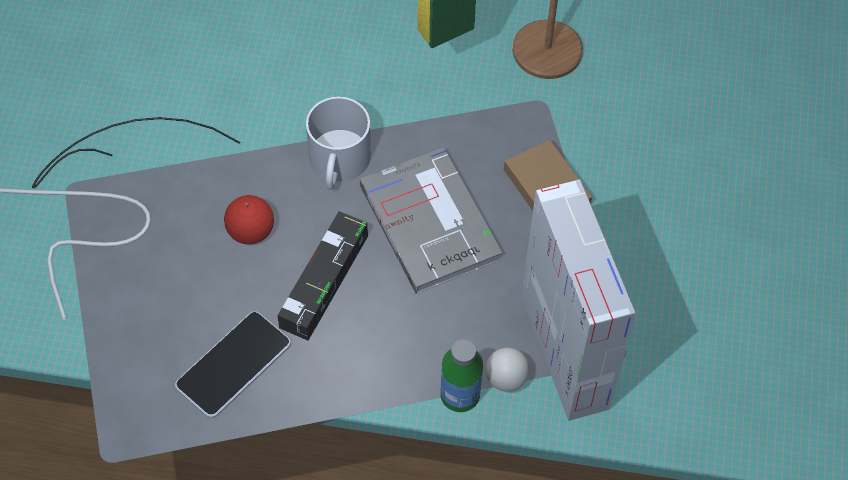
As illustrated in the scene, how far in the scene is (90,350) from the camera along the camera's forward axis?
2.13 m

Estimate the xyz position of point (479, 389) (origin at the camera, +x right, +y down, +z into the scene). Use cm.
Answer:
(7.1, 19.1, 207.1)

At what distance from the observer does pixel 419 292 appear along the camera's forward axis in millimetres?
2186

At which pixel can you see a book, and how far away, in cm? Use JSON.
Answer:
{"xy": [430, 220], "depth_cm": 222.0}

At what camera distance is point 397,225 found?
2.21 meters

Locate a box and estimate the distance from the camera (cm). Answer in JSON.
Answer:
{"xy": [576, 299], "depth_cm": 189.3}

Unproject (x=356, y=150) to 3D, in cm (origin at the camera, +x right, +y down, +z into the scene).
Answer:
(-9.2, -12.2, 222.1)

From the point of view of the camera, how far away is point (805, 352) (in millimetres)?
2149

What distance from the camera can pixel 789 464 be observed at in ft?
6.79

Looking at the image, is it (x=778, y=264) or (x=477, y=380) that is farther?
(x=778, y=264)

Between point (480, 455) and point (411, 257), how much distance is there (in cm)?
65.2

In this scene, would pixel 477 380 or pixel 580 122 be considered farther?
pixel 580 122

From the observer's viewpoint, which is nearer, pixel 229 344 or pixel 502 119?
pixel 229 344

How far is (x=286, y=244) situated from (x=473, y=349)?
14.00 inches

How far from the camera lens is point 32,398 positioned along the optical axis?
2776mm

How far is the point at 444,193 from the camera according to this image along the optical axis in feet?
7.36

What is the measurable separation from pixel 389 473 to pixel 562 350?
76.9 centimetres

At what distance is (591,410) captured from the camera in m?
2.09

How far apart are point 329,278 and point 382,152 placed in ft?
0.78
